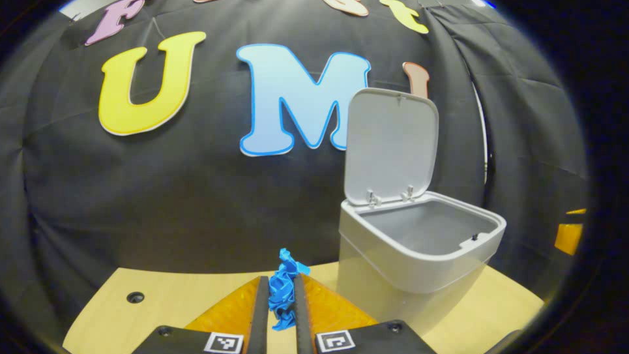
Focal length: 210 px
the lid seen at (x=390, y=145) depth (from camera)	34cm
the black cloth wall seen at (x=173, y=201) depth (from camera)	41cm
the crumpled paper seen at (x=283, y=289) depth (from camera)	12cm
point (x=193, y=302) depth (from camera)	35cm
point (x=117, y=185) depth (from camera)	35cm
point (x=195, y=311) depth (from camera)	32cm
